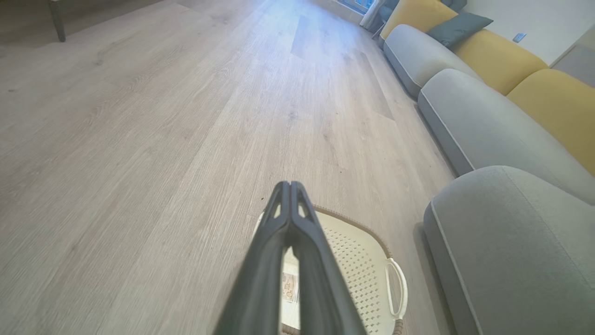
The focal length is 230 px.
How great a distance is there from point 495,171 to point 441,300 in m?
0.404

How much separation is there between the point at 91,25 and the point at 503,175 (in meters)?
1.559

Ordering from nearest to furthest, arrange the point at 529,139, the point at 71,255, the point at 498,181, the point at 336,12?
the point at 71,255
the point at 498,181
the point at 529,139
the point at 336,12

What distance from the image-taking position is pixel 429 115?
156.0 centimetres

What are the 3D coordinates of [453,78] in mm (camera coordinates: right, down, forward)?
(1058, -542, 1481)

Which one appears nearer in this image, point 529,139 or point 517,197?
point 517,197

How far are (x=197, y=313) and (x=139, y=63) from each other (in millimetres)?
886

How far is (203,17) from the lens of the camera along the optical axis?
136.8 cm

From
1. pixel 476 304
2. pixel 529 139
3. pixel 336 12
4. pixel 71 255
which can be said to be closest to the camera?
pixel 71 255

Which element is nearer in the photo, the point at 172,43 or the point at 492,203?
the point at 492,203

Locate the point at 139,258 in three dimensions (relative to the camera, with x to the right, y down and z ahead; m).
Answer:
(-0.313, 0.199, 0.448)

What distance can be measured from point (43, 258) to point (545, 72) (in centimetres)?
262.6

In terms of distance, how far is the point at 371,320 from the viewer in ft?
1.455

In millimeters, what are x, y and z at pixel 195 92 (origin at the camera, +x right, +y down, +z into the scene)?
(-379, -258, 862)

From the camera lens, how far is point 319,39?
6.700 feet

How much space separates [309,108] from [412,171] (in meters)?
0.583

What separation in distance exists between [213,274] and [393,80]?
2.174 m

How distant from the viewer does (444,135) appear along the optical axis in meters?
1.370

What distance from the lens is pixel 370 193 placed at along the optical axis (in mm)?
859

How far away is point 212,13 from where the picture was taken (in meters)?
1.463

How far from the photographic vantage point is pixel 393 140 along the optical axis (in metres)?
1.240

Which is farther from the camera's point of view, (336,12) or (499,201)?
(336,12)

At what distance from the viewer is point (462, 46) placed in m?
2.271
